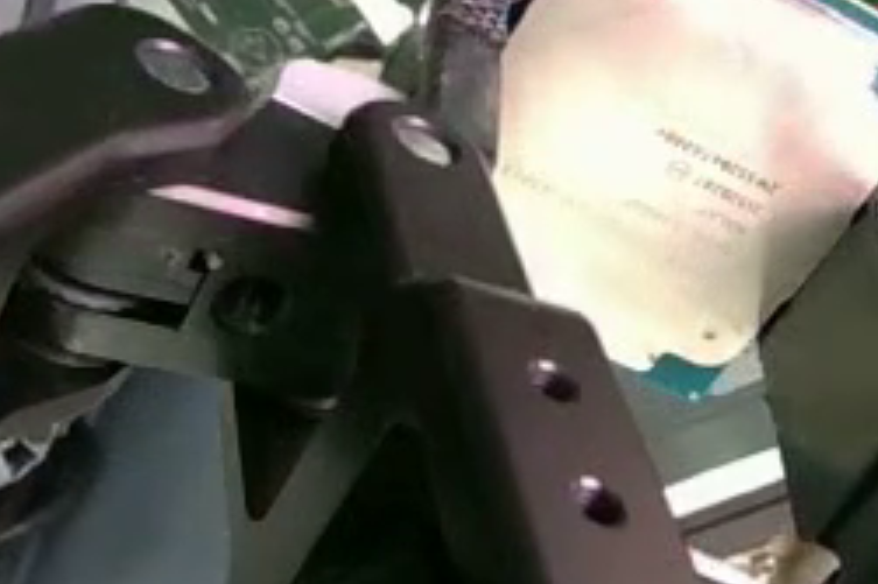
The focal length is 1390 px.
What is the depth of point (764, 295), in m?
0.16
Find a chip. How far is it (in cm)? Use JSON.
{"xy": [711, 166], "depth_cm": 14.8}
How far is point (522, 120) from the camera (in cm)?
14.5
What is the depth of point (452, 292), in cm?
9.2
